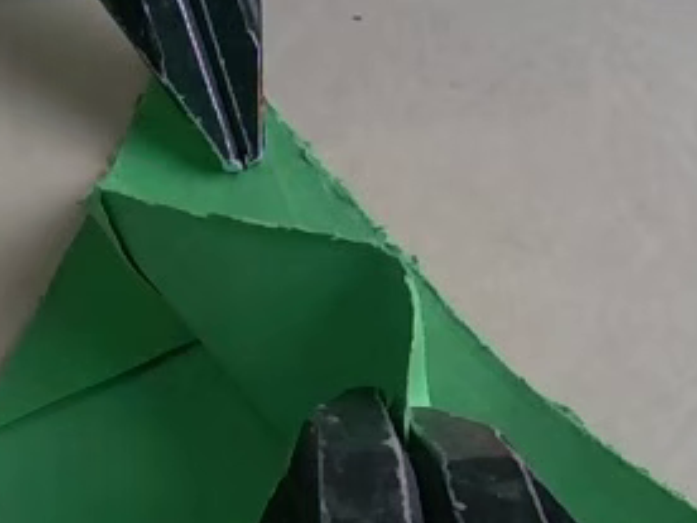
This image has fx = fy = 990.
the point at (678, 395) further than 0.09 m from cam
Yes.

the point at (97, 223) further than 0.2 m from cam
No.

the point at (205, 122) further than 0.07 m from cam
Yes.

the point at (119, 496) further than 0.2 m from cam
No.

